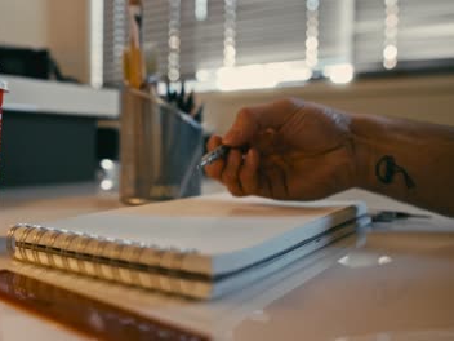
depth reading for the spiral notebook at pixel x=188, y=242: 552 mm.
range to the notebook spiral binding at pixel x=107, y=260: 552 mm.
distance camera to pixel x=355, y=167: 812 mm.
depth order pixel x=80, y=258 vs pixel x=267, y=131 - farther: Pixel x=267, y=131.
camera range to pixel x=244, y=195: 815 mm.
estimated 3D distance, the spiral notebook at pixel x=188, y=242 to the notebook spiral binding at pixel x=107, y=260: 54 mm.
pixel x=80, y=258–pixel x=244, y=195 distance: 286 mm.
